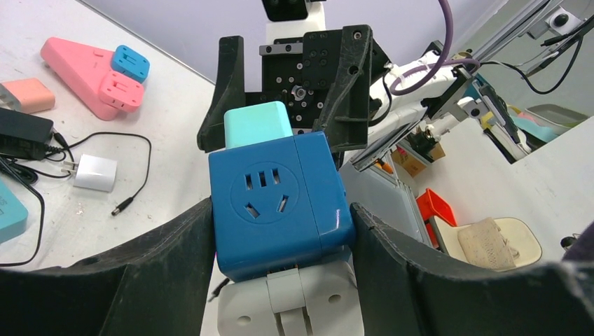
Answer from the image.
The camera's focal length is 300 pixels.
Input: Find the distance between pixel x=83, y=201 and the camera.
Output: around 0.38 meters
Input: How far is it from pixel x=465, y=177 over to pixel x=83, y=201?
Output: around 2.82 meters
Input: I'm wondering how far pixel x=539, y=107 is from pixel x=453, y=237.
Output: around 1.32 meters
Input: What's the distance from my viewpoint to pixel x=465, y=177?
Output: around 2.60 meters
